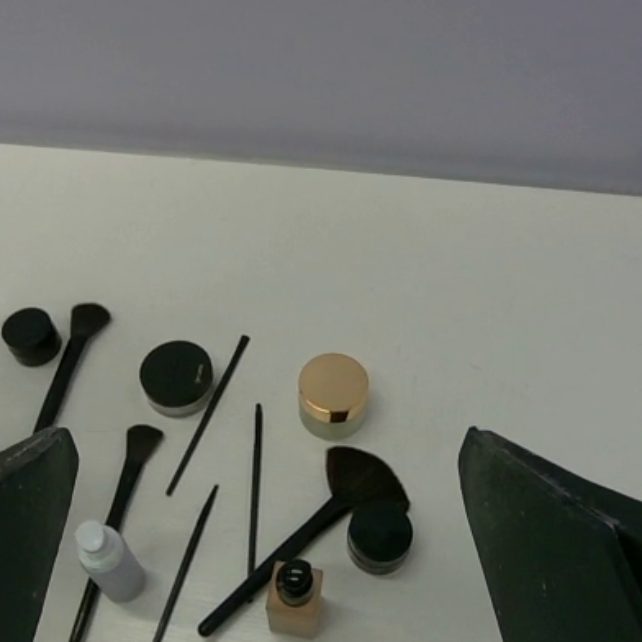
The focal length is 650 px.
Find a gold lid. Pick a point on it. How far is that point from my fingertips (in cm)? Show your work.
Where the fingertips would meet: at (263, 440), depth ≈ 14.9 cm
Gold lid: at (333, 388), depth ≈ 50.3 cm
Forward = object depth - fingertip depth = 50.3 - 14.9 = 35.4 cm
Right of the fingertips ≈ 5.5 cm
Down from the fingertips ≈ 1.0 cm
Distance = √(forward² + right² + down²) = √(35.4² + 5.5² + 1.0²) = 35.8 cm
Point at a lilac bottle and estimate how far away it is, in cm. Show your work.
Position in the image: (112, 565)
Opposite edges: (87, 574), (128, 547)
Span in pixels = √((128 - 87)² + (574 - 547)²) = 49 px
True span ≈ 3.0 cm
Depth = focal length × true span / span in pixels = 650 × 3.0 / 49 = 39.8 cm
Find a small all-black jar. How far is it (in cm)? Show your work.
Position in the image: (30, 336)
Opposite edges: (16, 311), (48, 363)
Span in pixels = √((48 - 16)² + (363 - 311)²) = 61 px
True span ≈ 5.4 cm
Depth = focal length × true span / span in pixels = 650 × 5.4 / 61 = 57.5 cm
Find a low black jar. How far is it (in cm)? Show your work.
Position in the image: (377, 533)
Opposite edges: (379, 501), (379, 574)
Span in pixels = 574 - 501 = 73 px
True span ≈ 5.0 cm
Depth = focal length × true span / span in pixels = 650 × 5.0 / 73 = 44.5 cm
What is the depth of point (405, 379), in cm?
55.6
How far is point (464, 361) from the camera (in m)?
0.564
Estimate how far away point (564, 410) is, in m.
0.532
